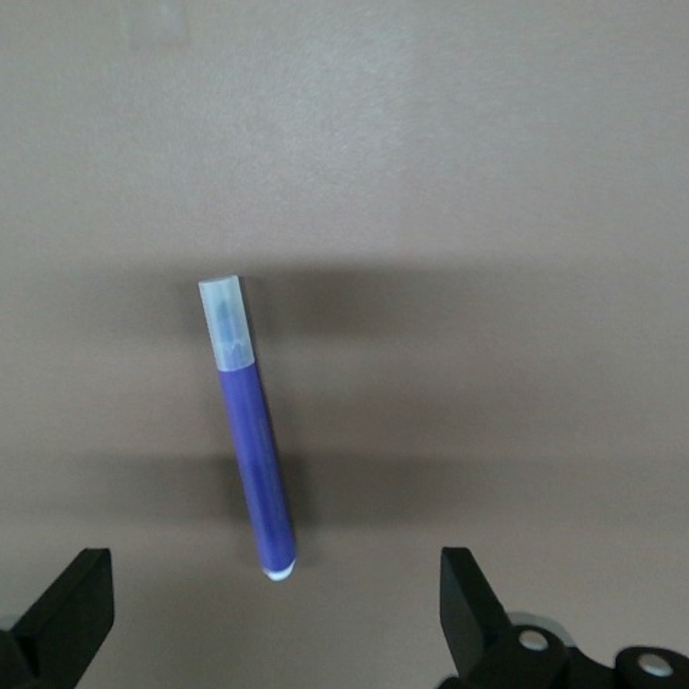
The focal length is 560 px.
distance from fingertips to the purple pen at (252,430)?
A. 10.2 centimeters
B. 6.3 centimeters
B. 6.3 centimeters
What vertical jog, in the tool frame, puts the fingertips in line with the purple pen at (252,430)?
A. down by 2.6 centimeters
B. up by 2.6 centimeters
B. up by 2.6 centimeters
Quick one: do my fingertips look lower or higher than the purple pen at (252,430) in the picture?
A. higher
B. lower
B. lower
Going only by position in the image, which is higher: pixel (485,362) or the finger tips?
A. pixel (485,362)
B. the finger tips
A. pixel (485,362)
